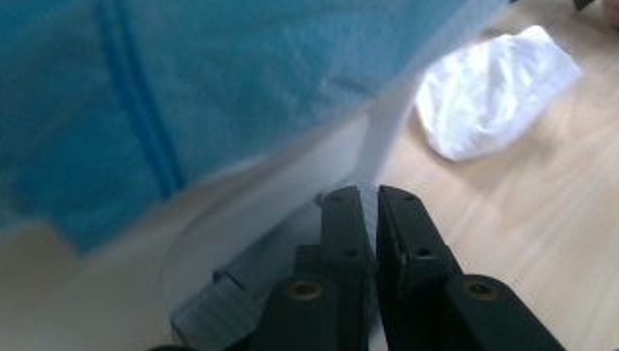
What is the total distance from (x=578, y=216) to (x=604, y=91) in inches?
4.47

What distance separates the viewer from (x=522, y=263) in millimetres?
160

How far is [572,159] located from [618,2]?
6.00 inches

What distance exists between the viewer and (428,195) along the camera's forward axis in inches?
7.00

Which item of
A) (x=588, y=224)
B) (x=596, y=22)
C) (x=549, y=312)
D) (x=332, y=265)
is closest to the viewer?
(x=332, y=265)

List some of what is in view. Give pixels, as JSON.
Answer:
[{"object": "blue cloth", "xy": [208, 79]}]

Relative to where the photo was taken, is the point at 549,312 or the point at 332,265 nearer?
the point at 332,265

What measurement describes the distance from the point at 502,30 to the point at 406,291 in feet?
0.864

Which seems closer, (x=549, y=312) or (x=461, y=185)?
(x=549, y=312)

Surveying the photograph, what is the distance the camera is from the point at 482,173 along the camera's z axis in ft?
0.625

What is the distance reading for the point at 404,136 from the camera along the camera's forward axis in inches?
7.92

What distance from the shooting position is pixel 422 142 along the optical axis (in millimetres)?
200

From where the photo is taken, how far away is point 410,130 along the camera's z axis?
205 mm

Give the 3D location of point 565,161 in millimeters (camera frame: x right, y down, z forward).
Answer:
(125, -7, 202)

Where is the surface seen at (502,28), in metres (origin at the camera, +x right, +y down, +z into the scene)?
(0.129, -0.098, 0.283)

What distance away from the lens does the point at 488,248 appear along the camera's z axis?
16.3cm

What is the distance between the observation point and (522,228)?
172 mm

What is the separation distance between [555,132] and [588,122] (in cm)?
2.6
